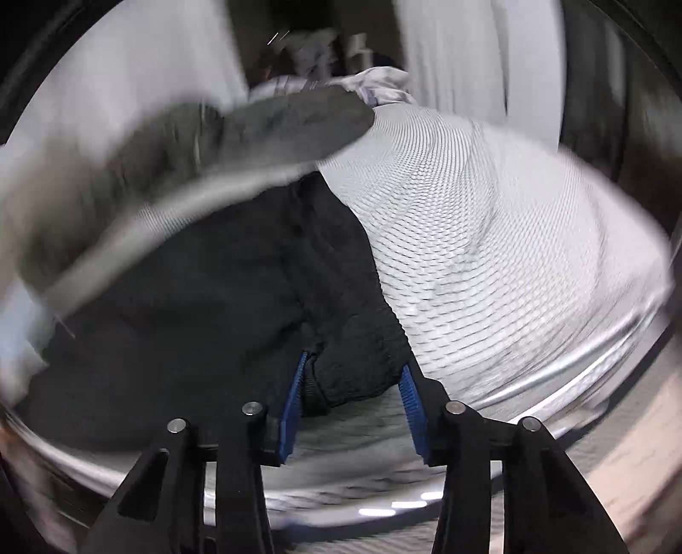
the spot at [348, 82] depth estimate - 101.4 centimetres
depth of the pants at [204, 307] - 21.9 centimetres
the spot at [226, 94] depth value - 121.9 centimetres
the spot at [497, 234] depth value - 22.4 centimetres
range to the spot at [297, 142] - 56.5 centimetres
